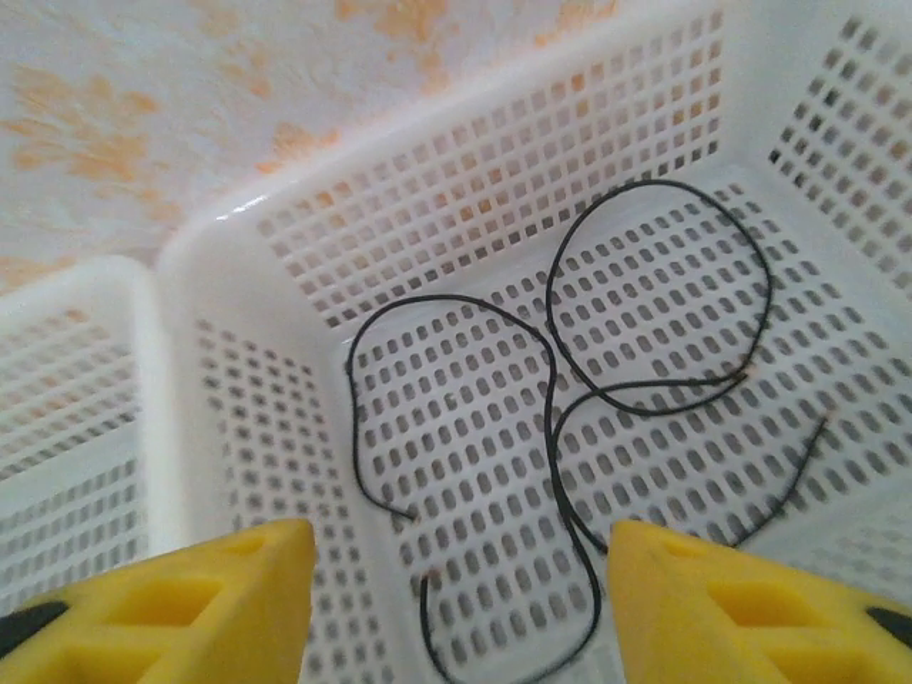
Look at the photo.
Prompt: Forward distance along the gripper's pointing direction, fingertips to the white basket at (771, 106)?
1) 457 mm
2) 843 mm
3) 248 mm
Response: 3) 248 mm

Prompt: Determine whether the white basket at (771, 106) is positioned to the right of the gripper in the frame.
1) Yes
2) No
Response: 1) Yes

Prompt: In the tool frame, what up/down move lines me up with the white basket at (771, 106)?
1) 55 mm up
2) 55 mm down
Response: 1) 55 mm up

